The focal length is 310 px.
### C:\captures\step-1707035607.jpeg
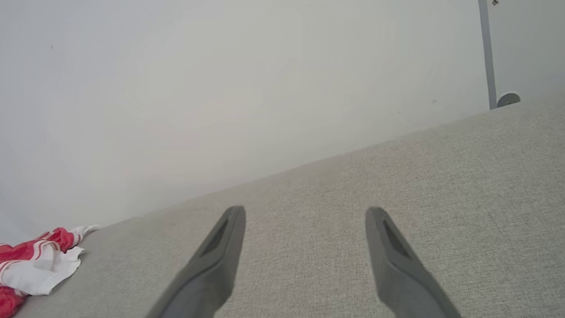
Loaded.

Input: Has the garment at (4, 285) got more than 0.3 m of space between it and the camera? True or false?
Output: true
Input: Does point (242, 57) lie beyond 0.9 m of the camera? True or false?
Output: false
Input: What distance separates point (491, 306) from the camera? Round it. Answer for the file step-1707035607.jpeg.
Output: About 0.17 m.
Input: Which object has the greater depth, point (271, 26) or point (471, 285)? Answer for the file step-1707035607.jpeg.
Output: I'd go with point (271, 26).
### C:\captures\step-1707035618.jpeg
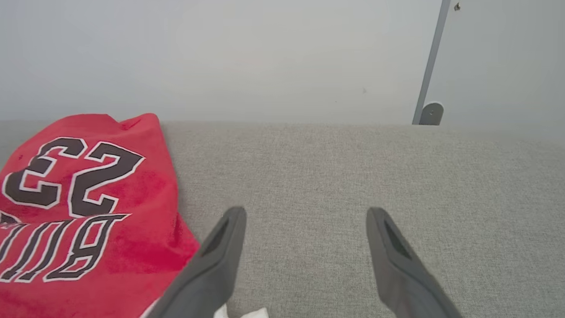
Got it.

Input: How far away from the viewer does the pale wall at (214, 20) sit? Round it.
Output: That's 0.52 m.
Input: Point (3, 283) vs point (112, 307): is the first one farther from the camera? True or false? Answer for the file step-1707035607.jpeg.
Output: true
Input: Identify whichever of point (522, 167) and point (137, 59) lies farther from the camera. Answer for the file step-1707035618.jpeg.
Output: Point (137, 59) is farther.
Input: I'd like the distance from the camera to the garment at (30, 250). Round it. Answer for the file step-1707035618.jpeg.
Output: The garment at (30, 250) sits about 0.22 m away.
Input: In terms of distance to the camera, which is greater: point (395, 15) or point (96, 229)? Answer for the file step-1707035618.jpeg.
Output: The more distant is point (395, 15).
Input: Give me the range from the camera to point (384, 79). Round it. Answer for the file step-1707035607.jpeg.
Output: 0.57 m from the camera.
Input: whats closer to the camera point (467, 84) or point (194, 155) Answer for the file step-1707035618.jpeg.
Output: Point (194, 155) sits closer.
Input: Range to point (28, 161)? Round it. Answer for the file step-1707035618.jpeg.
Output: About 0.28 m from the camera.
